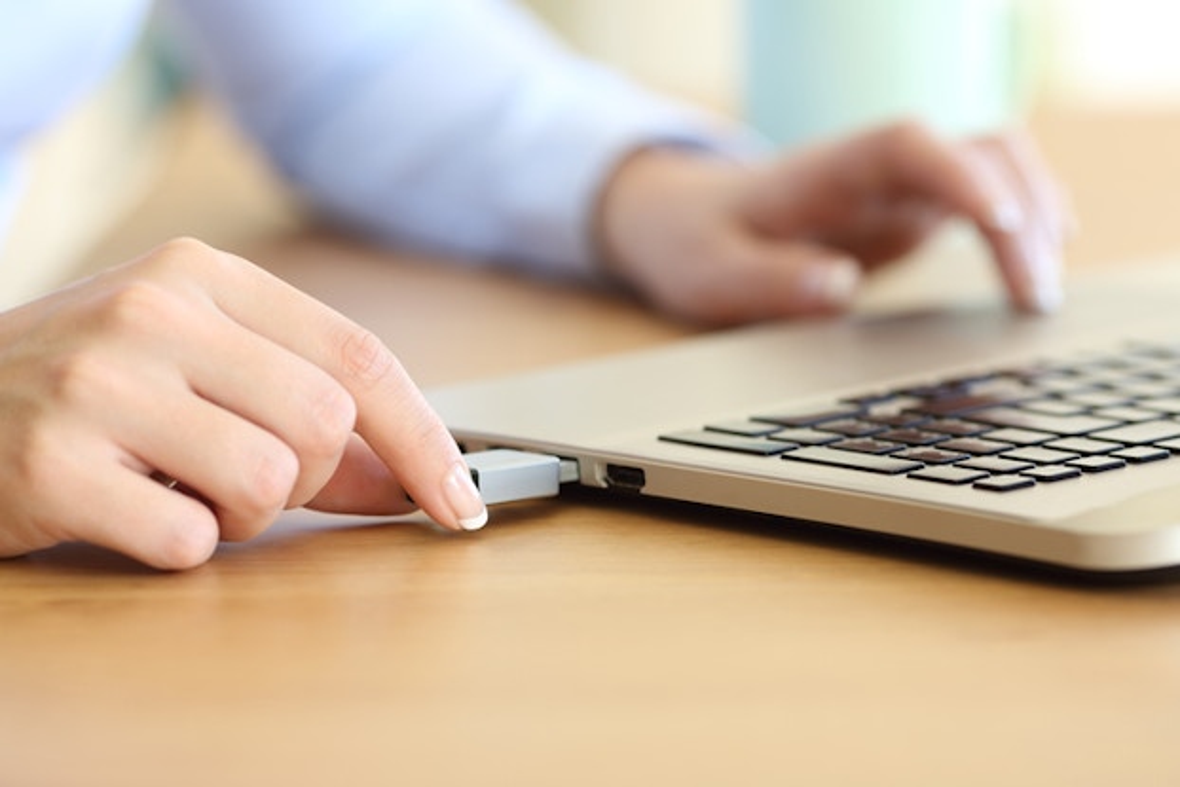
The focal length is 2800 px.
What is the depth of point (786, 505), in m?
0.575
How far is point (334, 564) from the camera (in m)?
0.574
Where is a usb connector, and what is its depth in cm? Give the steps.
Position in the image: (518, 475)
Endpoints: (471, 473), (577, 475)
Apparent size = √((577 - 471)² + (475 - 473)²) = 106 px
Real size ≈ 2.3 cm
Depth = focal length × real size / apparent size = 2800 × 2.3 / 106 = 60.8 cm
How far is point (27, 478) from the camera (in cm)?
55.4
